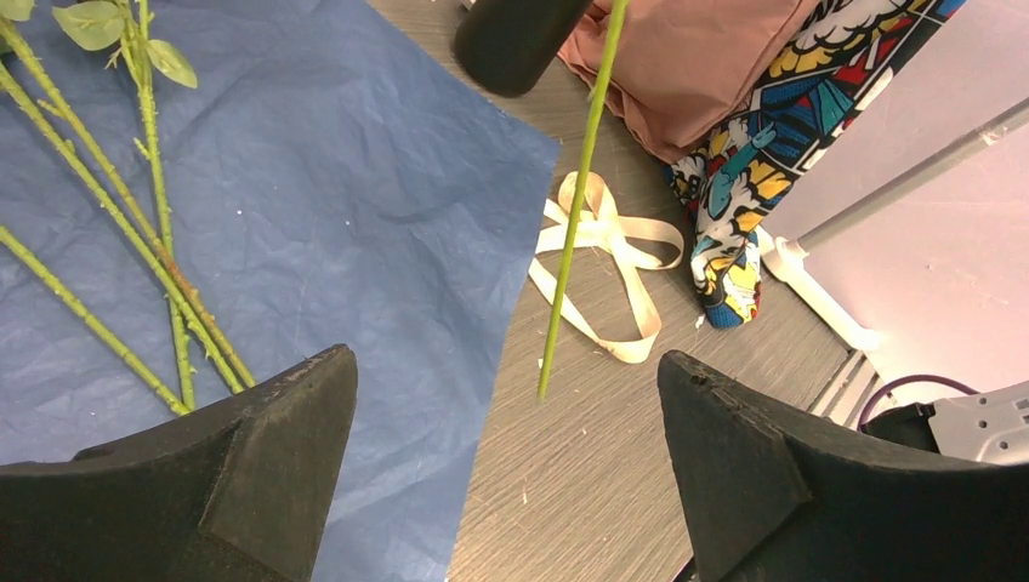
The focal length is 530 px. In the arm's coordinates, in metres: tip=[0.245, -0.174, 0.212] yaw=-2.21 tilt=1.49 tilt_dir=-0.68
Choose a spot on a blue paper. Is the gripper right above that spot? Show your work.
Blue paper: at (358, 181)
Spot straight below the gripper: (324, 500)
Error right in the picture ≈ -0.024 m (measured parallel to the ground, though from here the point appears right of the landing spot)
Error up in the picture ≈ 0.229 m
Picture right, in the arm's axes = (cos(yaw), sin(yaw)) = (cos(-2.21), sin(-2.21)) = (-0.597, -0.803)
Picture up, in the arm's axes = (-sin(yaw), cos(yaw)) = (0.803, -0.597)
Move = error right * picture right + error up * picture up = -0.024 * (-0.597, -0.803) + 0.229 * (0.803, -0.597) = (0.198, -0.117) m
New position = tip + move = (0.245, -0.174) + (0.198, -0.117) = (0.443, -0.291) m
Length of the move = sqrt(0.198^2 + (-0.117)^2) = 0.230 m
Lined up (within 0.02 m)? 0.230 >= 0.02, so no
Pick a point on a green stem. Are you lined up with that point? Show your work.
Green stem: at (541, 394)
Spot straight below the gripper: (324, 500)
Error right in the picture ≈ 0.138 m
Error up in the picture ≈ 0.090 m
Picture right, in the arm's axes = (cos(yaw), sin(yaw)) = (cos(-2.21), sin(-2.21)) = (-0.597, -0.803)
Picture up, in the arm's axes = (-sin(yaw), cos(yaw)) = (0.803, -0.597)
Move = error right * picture right + error up * picture up = 0.138 * (-0.597, -0.803) + 0.090 * (0.803, -0.597) = (-0.010, -0.165) m
New position = tip + move = (0.245, -0.174) + (-0.010, -0.165) = (0.235, -0.339) m
Length of the move = sqrt((-0.010)^2 + (-0.165)^2) = 0.165 m
Lined up (within 0.02 m)? 0.165 >= 0.02, so no
